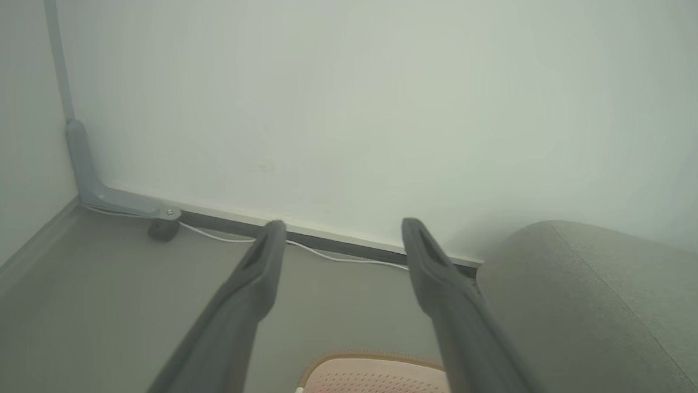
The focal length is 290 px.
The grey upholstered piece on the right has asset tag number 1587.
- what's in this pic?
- A gripper's two dark fingers point toward a pale wall or panel, with a grey upholstered piece on the right and a pink perforated item at the bottom.
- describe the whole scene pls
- The camera looks past two grey gripper fingers at a grey floor and a large whitish panel or wall. A white cable runs along the base, with a grey bracket and a dark caster-like foot on the left. A grey padded piece of furniture sits on the right, and part of a pink perforated object shows at the bottom.
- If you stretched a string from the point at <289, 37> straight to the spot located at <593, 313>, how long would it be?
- Around 27.3 inches.
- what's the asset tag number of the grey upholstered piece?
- Asset tag 1587
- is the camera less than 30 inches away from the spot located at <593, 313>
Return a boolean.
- True
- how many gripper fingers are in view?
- There are two gripper fingers in view.
